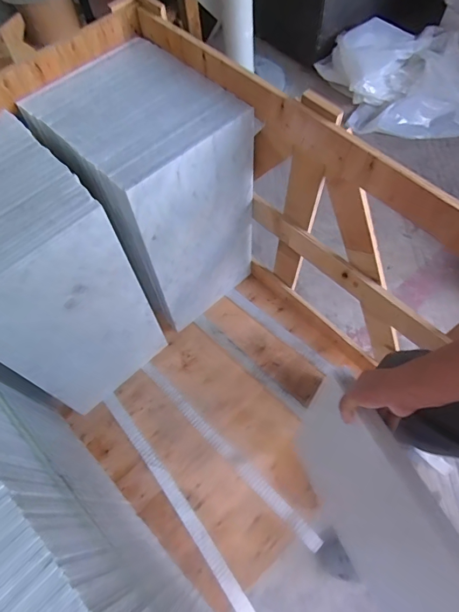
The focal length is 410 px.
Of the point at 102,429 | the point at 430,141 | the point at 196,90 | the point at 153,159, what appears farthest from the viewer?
the point at 430,141

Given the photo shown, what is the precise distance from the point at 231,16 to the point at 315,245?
4.291 feet

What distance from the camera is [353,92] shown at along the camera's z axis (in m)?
1.87

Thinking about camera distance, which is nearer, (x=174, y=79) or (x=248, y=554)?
(x=174, y=79)

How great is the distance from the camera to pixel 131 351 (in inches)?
44.39

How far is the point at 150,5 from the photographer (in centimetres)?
86.4

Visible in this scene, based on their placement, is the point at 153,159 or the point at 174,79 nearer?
the point at 153,159

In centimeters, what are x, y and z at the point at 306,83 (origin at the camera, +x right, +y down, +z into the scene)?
(37.5, -107.7, 200.2)

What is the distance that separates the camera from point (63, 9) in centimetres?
185.2

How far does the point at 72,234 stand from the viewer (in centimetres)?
70.8

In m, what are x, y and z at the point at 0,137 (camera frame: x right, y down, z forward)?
(-0.445, -0.329, 0.804)

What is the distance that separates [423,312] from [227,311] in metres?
0.67

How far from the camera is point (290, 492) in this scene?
3.450 feet

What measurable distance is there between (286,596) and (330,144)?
1.08 meters

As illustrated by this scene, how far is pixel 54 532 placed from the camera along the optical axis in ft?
1.77

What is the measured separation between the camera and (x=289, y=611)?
1047 millimetres

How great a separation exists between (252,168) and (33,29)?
5.181ft

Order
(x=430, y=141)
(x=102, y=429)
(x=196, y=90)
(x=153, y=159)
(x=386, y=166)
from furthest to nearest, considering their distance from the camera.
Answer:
(x=430, y=141) > (x=102, y=429) > (x=196, y=90) > (x=153, y=159) > (x=386, y=166)

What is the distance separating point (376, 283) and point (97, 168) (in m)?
0.61

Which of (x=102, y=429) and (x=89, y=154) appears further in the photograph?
(x=102, y=429)

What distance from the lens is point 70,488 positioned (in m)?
0.71

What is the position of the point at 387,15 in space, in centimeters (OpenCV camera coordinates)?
(75.1, -137.7, 196.1)

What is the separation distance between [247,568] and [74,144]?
3.360 ft
